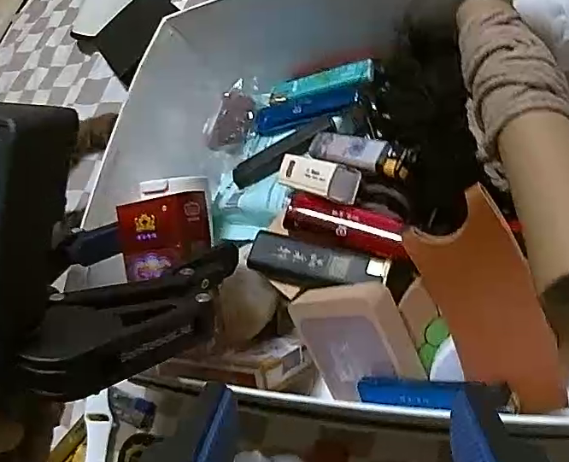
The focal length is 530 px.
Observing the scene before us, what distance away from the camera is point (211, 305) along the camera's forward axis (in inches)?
8.78

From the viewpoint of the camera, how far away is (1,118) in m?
0.160

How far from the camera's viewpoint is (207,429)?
0.101 m

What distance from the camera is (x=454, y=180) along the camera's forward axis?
10.67 inches

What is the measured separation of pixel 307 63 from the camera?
39.6cm

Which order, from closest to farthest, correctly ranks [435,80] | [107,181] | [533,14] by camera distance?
1. [533,14]
2. [435,80]
3. [107,181]

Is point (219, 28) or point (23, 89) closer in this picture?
point (219, 28)

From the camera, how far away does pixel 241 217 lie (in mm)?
363

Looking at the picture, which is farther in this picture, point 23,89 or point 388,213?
point 23,89

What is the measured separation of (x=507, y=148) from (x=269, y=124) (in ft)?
0.620

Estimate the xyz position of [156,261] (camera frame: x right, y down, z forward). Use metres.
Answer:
(-0.070, 0.016, 0.283)

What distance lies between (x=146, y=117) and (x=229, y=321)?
166 mm

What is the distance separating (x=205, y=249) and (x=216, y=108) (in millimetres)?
187

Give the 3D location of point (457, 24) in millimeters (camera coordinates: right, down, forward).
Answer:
(106, -133, 304)

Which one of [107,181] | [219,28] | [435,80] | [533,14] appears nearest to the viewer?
[533,14]

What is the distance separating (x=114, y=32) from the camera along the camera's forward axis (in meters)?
0.560

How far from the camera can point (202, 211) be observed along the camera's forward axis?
284mm

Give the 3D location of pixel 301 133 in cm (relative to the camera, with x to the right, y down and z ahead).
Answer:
(1.1, -6.6, 35.4)

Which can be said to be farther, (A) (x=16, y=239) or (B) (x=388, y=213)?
(B) (x=388, y=213)

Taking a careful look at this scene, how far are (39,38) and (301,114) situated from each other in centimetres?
58.2

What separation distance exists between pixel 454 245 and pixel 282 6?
0.729ft

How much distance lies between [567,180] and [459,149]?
0.247 ft

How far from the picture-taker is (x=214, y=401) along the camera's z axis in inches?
4.36
